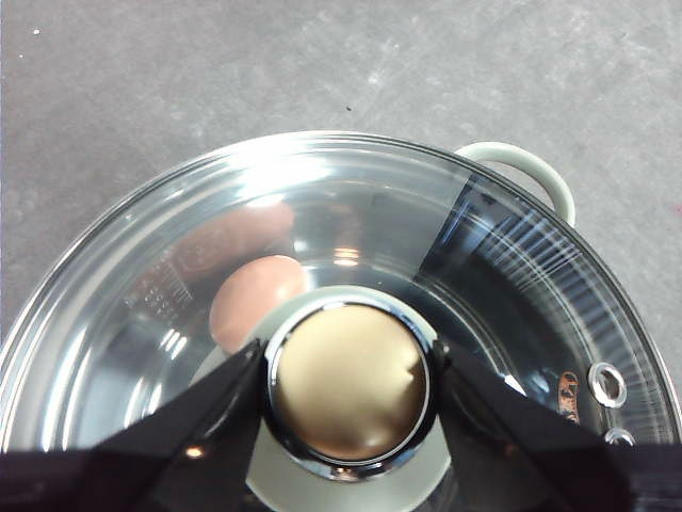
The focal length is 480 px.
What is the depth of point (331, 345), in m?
0.12
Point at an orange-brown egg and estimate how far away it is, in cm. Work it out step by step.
Location: (256, 299)
Endpoints: (210, 333), (295, 260)
Size in pixels = √((295 − 210)² + (333 − 260)²) = 112 px
Real size ≈ 5.2 cm
Depth = focal length × real size ÷ size in pixels = 480 × 5.2 ÷ 112 = 22.3 cm
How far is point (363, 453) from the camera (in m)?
0.11
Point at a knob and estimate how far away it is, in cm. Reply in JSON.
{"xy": [350, 382], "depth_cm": 11.2}
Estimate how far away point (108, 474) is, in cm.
6.4
